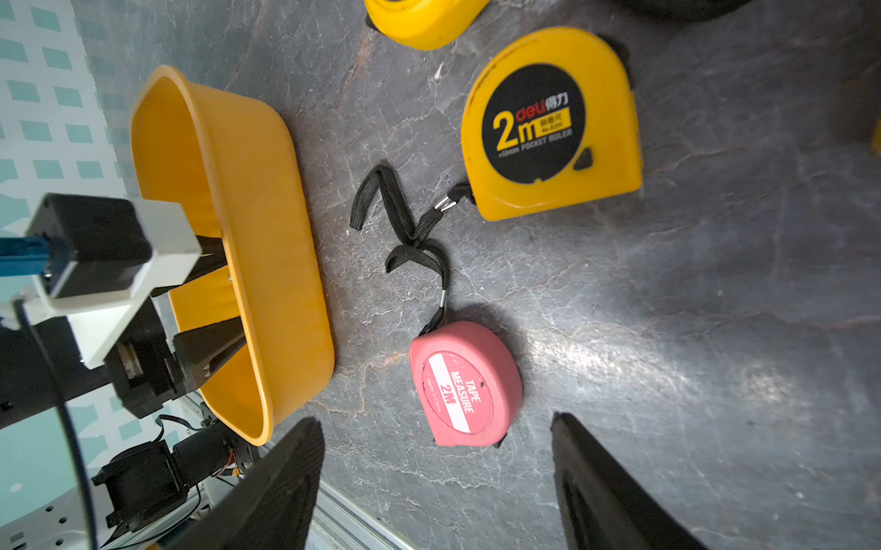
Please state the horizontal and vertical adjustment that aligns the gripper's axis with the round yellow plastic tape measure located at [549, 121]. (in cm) right by 3.7, up by 8.2
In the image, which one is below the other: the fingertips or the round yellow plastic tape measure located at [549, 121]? the fingertips
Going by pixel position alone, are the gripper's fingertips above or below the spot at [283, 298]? below
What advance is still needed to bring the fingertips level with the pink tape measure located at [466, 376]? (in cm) 5.2
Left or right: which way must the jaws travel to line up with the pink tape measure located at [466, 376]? right
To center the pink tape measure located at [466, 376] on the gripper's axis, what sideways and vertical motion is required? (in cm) right by 1.5, down by 2.7
